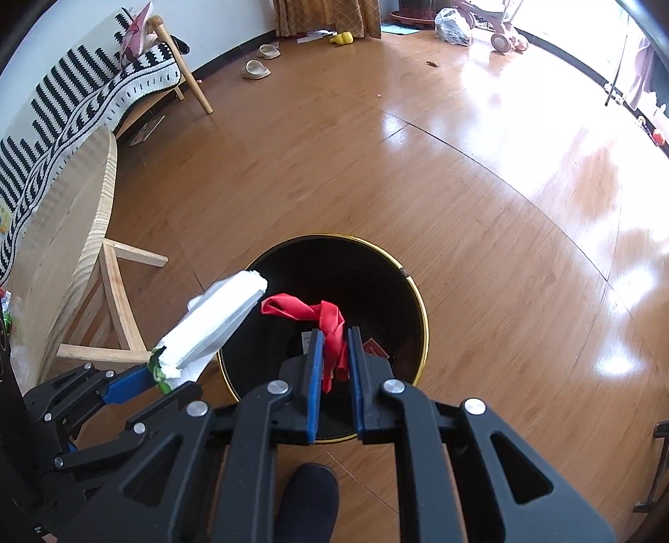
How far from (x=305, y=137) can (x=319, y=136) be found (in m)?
0.050

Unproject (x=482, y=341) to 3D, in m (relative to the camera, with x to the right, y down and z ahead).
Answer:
(0.314, 0.148, 0.477)

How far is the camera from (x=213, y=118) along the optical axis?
0.988m

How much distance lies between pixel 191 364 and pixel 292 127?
35.07 inches

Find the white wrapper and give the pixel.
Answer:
[215,323]

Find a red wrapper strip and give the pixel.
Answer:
(321,315)

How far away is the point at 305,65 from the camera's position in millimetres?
1065

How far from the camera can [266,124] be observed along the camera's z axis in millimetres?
861

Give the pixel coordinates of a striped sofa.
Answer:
(79, 99)

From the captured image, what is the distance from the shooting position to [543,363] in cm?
42.5

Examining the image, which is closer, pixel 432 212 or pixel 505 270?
pixel 505 270

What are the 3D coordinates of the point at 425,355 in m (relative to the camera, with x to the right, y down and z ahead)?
(0.093, 0.086, 0.247)

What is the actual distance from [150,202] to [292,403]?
1097mm

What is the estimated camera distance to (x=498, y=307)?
1.624 feet

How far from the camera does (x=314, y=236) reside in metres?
0.319

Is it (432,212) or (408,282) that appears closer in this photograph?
(408,282)

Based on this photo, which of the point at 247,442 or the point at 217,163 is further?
the point at 217,163

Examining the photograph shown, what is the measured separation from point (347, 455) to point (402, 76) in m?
1.348

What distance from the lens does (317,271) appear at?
0.391 m

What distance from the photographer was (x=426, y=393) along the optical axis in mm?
458
